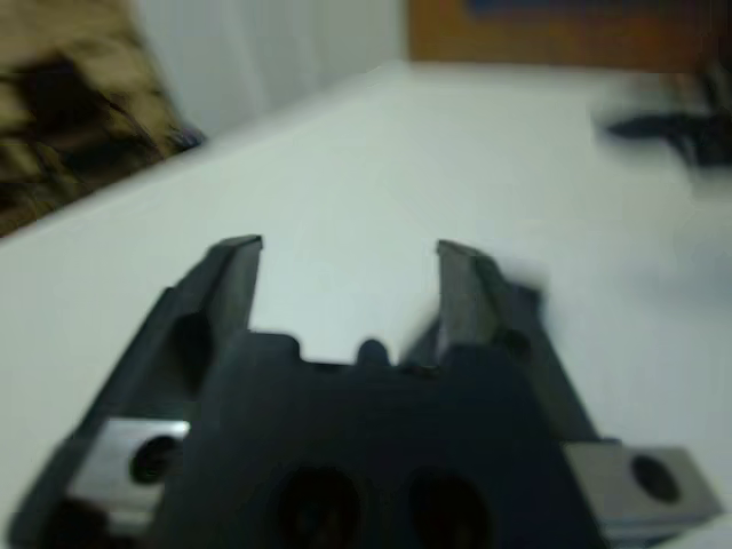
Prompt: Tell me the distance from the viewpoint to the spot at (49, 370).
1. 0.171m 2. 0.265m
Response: 2

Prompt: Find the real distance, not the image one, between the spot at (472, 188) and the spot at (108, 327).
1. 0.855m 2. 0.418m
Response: 2

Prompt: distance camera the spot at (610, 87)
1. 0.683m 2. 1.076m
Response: 1

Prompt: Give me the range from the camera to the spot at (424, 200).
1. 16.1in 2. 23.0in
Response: 1

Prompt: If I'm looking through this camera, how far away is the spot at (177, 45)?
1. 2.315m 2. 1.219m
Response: 1

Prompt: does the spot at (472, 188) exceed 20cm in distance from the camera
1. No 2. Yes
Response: 2

